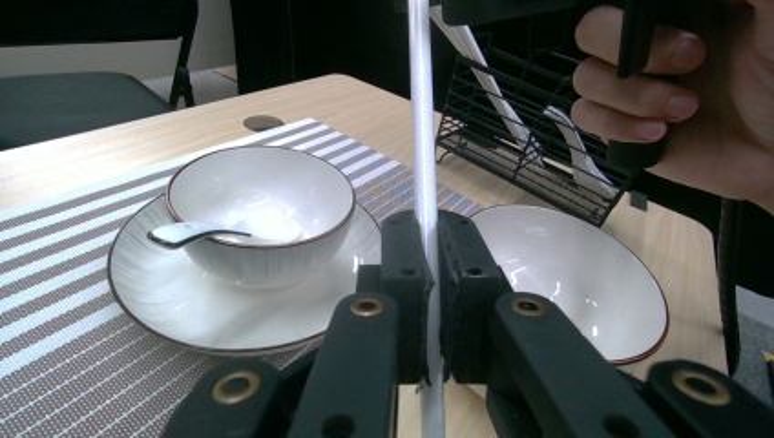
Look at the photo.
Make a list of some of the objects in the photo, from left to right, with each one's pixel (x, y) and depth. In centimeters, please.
1. black chair: [33, 108], 83.6 cm
2. striped placemat: [73, 364], 21.8 cm
3. white plate: [163, 291], 25.7 cm
4. white spoon: [272, 230], 27.7 cm
5. white bowl: [298, 207], 30.0 cm
6. white spoon: [586, 172], 38.9 cm
7. white plate: [614, 300], 23.4 cm

